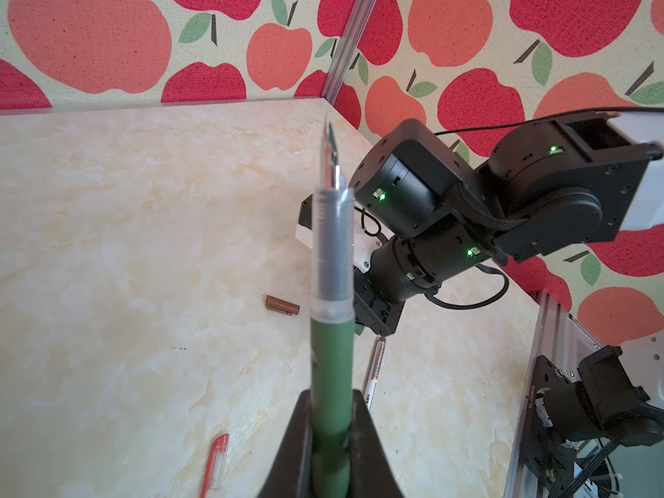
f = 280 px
Guess how far the surface at (76, 185) is from the lens. (in centimetres) 32.4
is the camera less than 10 cm away from the surface at (108, 365) No
Need the closer of the surface at (294, 474) and the surface at (18, 63) to the camera. surface at (294, 474)
The surface at (255, 23) — depth? (in centimetres) 53.3
Am I right that the surface at (472, 468) is closer to the camera than the surface at (91, 119), or not? Yes
